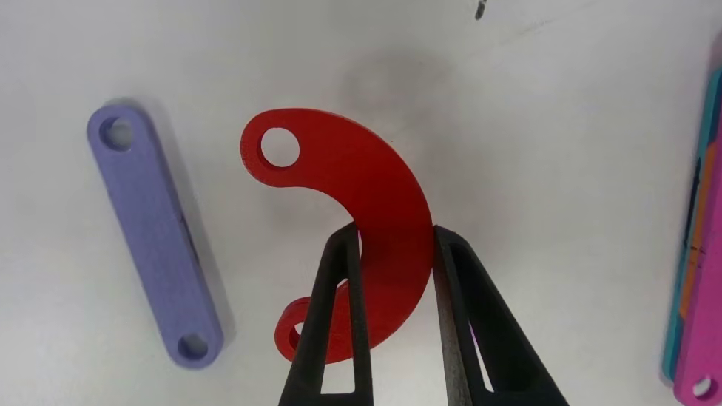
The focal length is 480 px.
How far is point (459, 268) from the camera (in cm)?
11.3
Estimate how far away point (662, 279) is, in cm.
17.3
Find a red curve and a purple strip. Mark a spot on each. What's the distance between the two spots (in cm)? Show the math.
Red curve: pixel (353, 178), depth: about 11.6 cm
Purple strip: pixel (154, 236), depth: about 15.1 cm
Difference across the image: about 6.5 cm
Depth difference = 15.1 - 11.6 = 3.5 cm
Straight-line distance = sqrt(difference across the image^2 + depth difference^2) = sqrt(6.5^2 + 3.5^2) = 7.4 cm
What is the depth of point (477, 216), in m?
0.16
